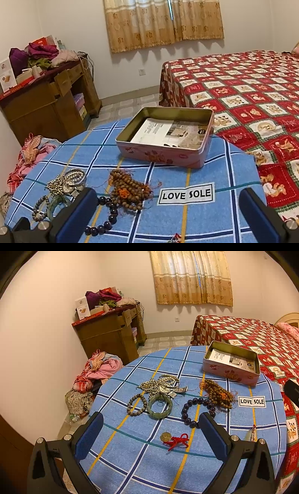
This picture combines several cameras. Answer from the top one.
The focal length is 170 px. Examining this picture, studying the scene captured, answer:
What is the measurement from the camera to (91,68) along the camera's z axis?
2123 millimetres

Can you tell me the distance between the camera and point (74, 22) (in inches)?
70.80

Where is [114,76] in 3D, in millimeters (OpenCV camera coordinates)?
(-477, -618, 2242)

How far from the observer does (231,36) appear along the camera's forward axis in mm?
2010

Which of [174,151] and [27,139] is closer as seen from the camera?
[174,151]

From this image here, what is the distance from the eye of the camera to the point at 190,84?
30.37 inches

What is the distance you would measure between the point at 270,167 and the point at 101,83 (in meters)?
2.290

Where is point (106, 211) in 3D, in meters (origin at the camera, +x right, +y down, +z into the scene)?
(-0.082, 0.162, 0.273)

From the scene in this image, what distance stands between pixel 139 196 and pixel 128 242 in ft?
0.271

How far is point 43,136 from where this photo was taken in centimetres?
123.4

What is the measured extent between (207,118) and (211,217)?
253 millimetres

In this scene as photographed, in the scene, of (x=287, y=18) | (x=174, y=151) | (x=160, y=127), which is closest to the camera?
(x=174, y=151)

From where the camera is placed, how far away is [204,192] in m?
0.256

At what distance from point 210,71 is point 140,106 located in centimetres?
131.0

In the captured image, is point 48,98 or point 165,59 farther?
point 165,59

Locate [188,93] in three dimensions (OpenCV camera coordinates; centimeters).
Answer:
(16.1, -12.2, 69.9)

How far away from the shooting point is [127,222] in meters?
0.245

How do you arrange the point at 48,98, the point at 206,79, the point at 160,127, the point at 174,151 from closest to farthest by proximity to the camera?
1. the point at 174,151
2. the point at 160,127
3. the point at 206,79
4. the point at 48,98

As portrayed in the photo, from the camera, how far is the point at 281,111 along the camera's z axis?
1.368ft

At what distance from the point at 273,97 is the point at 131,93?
201.7 cm

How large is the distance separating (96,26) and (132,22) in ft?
1.525

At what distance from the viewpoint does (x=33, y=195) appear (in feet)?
1.075
